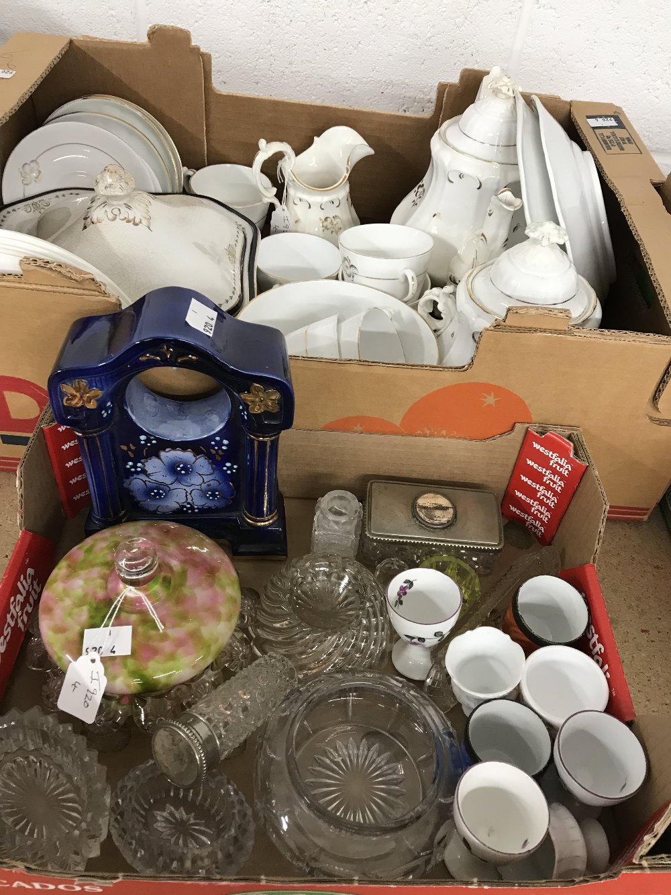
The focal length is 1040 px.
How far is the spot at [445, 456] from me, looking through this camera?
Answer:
roughly 31.0 in
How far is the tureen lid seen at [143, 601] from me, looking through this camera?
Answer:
roughly 25.0 in
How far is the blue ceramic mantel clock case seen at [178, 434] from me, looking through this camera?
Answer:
roughly 28.0 in
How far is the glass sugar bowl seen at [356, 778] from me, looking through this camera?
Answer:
roughly 25.3 in
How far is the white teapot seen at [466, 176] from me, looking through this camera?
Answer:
roughly 33.6 in
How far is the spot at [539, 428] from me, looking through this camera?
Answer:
roughly 30.3 in
